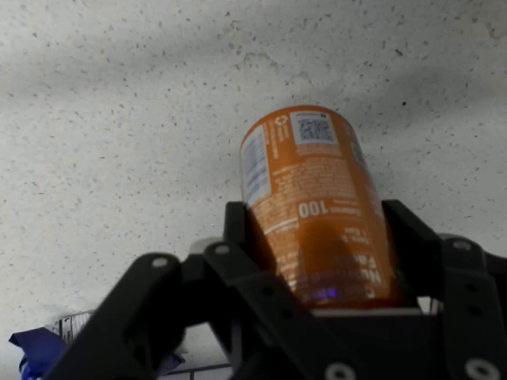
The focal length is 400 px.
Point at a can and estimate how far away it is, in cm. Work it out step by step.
Location: (311, 170)
Edge pixels: (253, 229), (376, 197)
Apparent size = √((376 - 253)² + (229 - 197)²) = 127 px
Real size ≈ 4.6 cm
Distance from the camera = focal length · real size / apparent size = 400 · 4.6 / 127 = 14.5 cm
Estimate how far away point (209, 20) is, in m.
0.224
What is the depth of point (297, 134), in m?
0.153
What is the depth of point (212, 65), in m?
0.239
